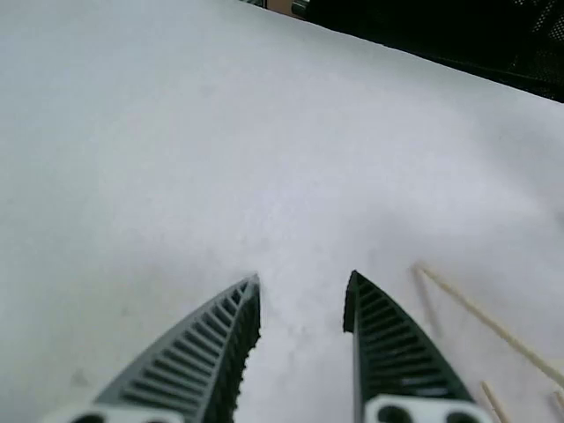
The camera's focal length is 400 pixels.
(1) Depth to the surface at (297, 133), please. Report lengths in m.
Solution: 0.285 m
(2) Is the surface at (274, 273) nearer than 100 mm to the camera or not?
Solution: no
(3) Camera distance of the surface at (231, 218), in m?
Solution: 0.241 m
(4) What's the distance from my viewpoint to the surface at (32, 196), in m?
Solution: 0.235 m
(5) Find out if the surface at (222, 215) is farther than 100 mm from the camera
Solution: yes
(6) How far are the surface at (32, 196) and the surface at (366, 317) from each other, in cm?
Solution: 21.2 cm
